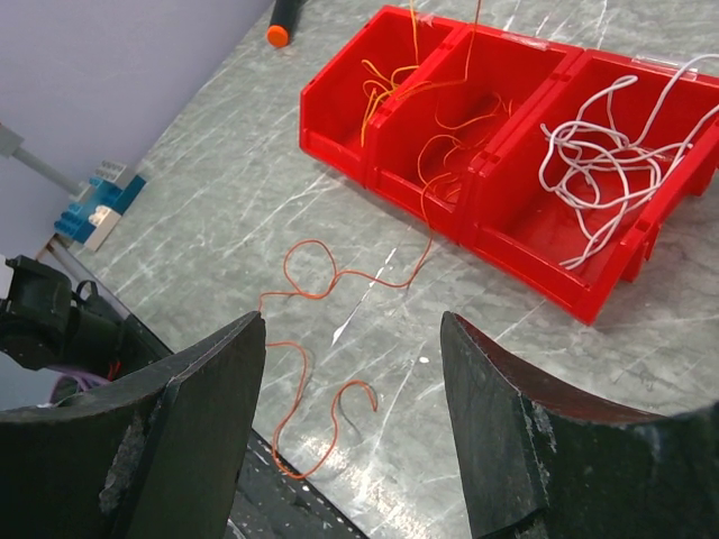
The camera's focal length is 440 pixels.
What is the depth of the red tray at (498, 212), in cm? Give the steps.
Actual size: about 18.1 cm
Edge pixels: (446, 235), (562, 45)
Apparent size = sqrt((562 - 446)^2 + (235 - 45)^2) = 223 px
Depth = focal length * actual size / apparent size = 440 * 18.1 / 223 = 35.7 cm
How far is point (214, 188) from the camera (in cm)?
59.6
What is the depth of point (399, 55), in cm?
51.1
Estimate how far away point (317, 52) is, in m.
0.65
